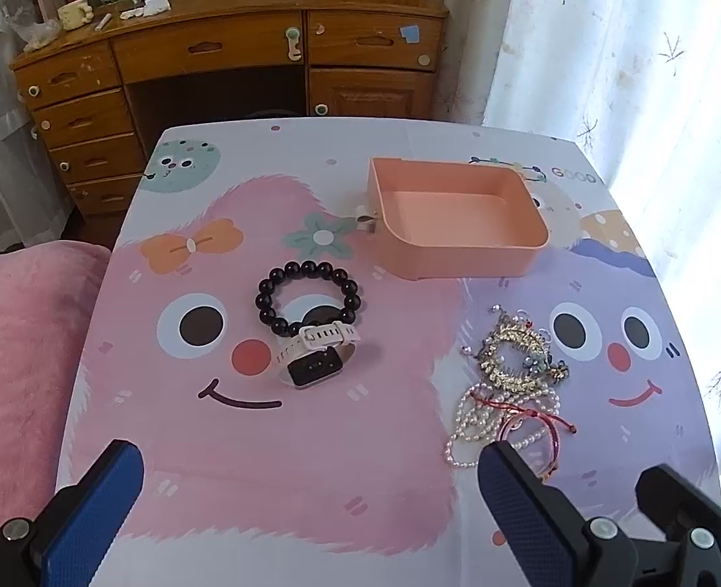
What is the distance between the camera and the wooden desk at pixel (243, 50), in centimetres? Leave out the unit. 85.7
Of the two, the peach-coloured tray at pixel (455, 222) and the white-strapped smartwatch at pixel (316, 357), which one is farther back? peach-coloured tray
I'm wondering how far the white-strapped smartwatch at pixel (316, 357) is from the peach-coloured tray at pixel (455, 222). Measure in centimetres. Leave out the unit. 22.9
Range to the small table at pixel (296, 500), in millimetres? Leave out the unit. 273
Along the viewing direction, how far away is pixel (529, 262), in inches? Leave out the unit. 15.6
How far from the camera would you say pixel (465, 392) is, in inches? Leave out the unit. 13.1
